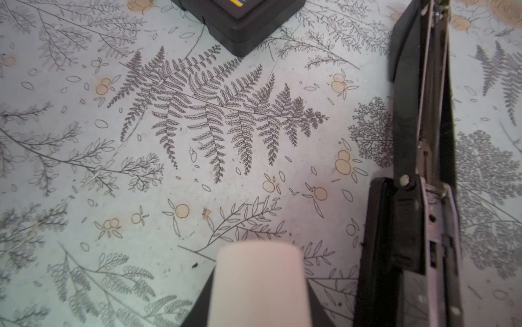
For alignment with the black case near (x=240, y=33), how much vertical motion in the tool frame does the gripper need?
Around 0.10 m up, I think.
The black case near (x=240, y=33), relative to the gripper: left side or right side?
Left, I think.
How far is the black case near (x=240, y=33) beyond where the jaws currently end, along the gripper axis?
0.09 m along the approach axis.
